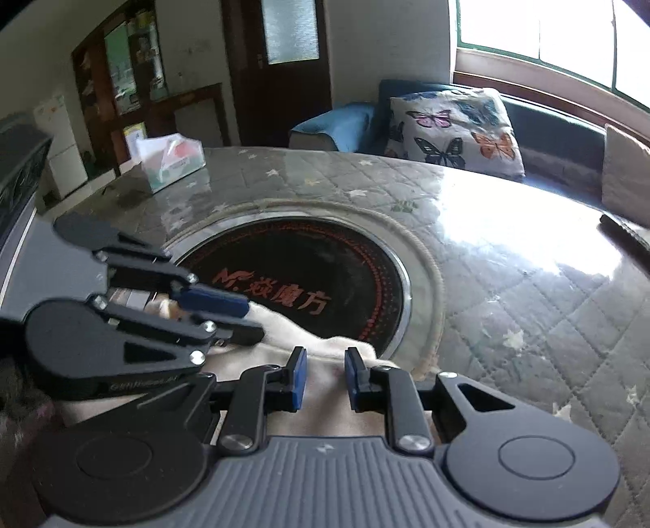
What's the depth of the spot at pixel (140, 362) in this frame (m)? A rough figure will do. 0.12 meters from the camera.
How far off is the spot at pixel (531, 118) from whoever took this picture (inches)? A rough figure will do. Approximately 45 inches.
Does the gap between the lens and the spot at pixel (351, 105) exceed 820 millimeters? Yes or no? yes
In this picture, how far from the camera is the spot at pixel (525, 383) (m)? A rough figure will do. It's roughly 0.16 meters from the lens.
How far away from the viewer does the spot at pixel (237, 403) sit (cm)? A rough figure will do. Maybe 8 centimeters.
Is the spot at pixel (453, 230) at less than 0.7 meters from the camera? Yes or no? yes
